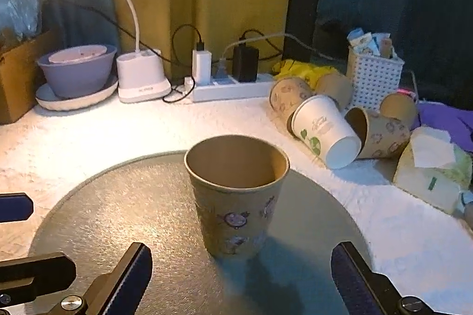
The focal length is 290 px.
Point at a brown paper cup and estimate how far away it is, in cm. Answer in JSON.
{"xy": [236, 175], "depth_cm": 23.8}
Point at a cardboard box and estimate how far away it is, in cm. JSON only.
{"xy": [5, 91], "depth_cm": 36.2}
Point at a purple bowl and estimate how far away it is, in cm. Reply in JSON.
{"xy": [70, 80], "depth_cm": 43.4}
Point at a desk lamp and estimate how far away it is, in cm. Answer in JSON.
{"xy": [142, 80], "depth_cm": 52.5}
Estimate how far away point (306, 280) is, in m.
0.216
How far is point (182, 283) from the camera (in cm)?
20.9
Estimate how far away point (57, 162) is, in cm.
32.6
